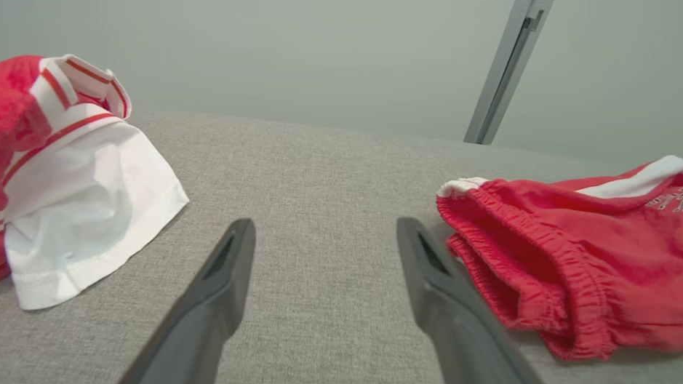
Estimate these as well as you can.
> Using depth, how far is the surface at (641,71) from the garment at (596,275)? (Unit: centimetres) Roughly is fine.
74 centimetres
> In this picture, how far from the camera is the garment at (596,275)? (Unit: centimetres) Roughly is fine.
18 centimetres
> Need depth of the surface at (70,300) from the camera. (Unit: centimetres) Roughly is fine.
17 centimetres
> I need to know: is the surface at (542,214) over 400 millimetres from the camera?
no
